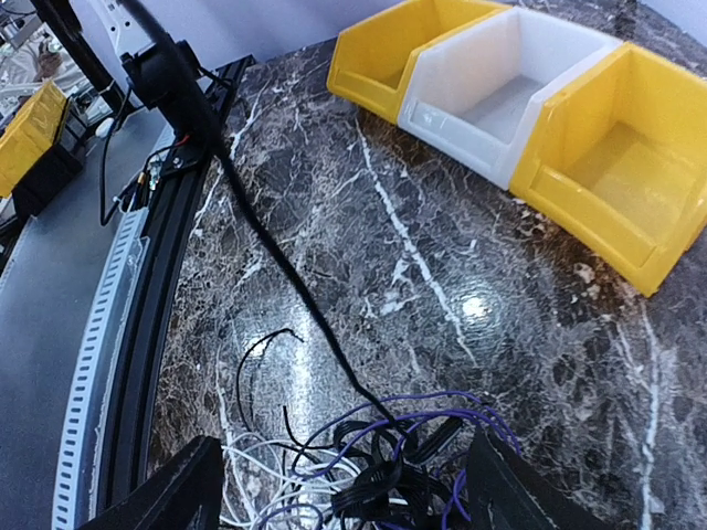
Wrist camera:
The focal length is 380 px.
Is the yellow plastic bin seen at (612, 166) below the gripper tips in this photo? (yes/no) no
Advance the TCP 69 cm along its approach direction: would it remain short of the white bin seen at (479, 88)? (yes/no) no
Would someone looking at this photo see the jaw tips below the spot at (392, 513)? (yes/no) no
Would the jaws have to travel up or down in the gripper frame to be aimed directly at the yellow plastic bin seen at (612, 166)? up
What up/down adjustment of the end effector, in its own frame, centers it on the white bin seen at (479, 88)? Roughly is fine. up 10 cm
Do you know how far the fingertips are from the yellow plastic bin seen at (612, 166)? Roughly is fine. 30 cm
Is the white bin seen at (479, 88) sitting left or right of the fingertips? right
